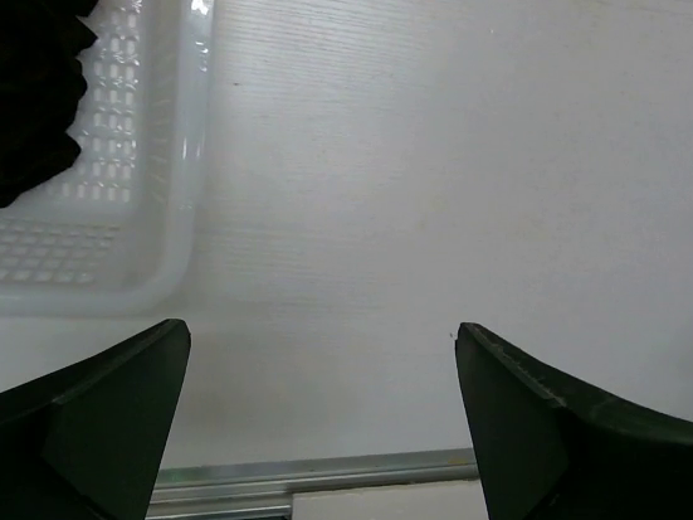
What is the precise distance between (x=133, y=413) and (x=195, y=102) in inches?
10.03

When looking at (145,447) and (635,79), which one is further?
(635,79)

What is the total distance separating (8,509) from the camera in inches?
2.71

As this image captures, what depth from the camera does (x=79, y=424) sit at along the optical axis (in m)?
0.09

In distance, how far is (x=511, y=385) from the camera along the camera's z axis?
0.336 feet

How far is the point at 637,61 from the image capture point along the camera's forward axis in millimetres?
406

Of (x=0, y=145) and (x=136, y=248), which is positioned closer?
(x=0, y=145)

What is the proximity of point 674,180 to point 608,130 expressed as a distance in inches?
3.38

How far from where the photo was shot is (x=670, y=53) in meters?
0.41

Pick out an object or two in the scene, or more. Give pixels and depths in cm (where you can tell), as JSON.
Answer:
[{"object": "black t-shirt", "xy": [6, 83], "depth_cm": 26.6}, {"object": "white mesh basket", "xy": [132, 134]}]

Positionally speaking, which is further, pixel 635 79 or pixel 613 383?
pixel 613 383

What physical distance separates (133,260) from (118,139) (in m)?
0.08

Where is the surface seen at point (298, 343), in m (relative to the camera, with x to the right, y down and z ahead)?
(-0.038, 0.065, 0.387)

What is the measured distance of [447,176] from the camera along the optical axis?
0.39m

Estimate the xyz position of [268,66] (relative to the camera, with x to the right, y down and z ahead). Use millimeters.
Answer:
(-54, -133, 341)

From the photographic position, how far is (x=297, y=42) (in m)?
0.34

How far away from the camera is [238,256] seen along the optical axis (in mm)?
362
